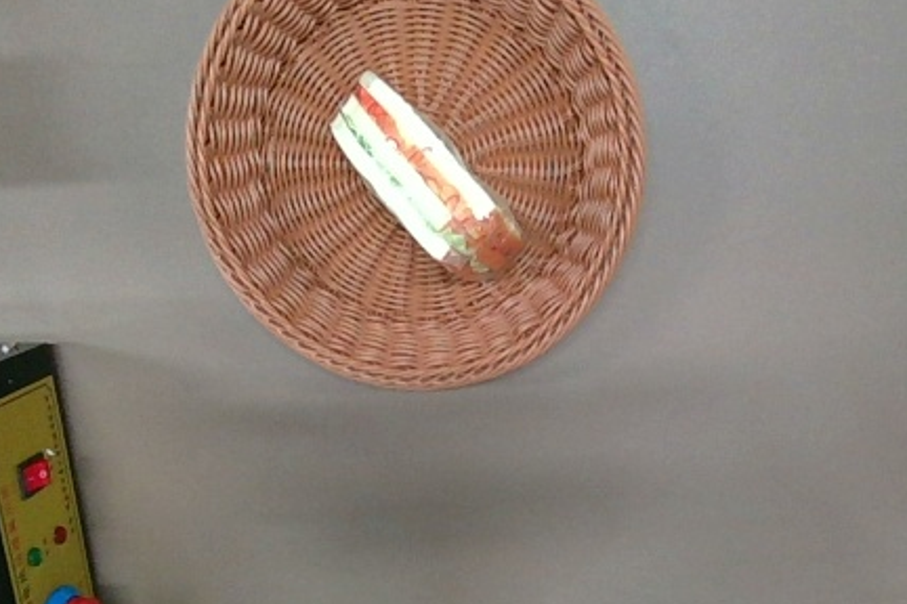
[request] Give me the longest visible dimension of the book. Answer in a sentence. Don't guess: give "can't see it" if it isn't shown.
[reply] can't see it
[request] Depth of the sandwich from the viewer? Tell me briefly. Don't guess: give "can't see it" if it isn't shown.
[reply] Close to 18.8 inches.
